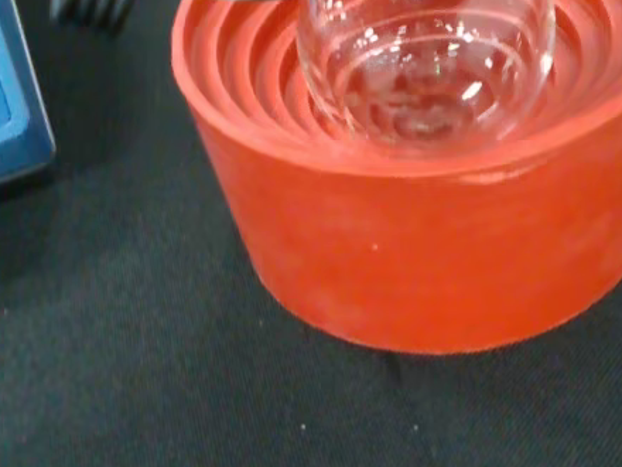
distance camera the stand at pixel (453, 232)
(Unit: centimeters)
approx. 13.7 cm

